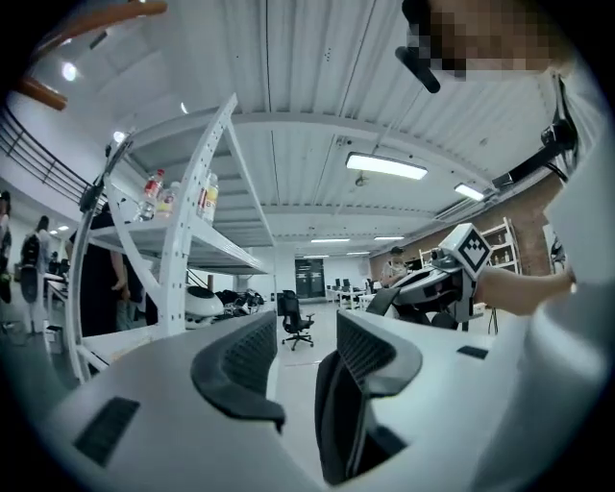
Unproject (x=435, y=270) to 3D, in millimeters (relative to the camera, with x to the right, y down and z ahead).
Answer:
(241, 50, 216)

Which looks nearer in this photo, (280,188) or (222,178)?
(222,178)

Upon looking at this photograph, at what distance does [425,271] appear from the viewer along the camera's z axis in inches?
9.46

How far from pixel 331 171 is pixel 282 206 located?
1.359 m

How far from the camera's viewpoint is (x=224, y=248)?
453 mm

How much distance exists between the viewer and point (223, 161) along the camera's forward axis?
593mm

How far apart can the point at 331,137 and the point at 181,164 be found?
1643 mm

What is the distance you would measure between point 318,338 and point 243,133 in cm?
378.8

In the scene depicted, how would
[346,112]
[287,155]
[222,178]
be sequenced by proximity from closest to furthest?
[222,178] → [346,112] → [287,155]

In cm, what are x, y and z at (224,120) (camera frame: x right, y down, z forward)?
(-27.9, -41.7, 36.2)

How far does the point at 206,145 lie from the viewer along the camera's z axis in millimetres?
296

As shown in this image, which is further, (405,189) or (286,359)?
(405,189)

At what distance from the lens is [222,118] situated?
347mm

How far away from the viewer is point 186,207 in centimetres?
25.4

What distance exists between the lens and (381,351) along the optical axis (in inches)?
2.50

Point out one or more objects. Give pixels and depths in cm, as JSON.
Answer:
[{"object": "distant office chair", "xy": [296, 331], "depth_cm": 247.9}]

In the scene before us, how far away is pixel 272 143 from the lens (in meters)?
1.583

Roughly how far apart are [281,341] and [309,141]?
11.925 feet
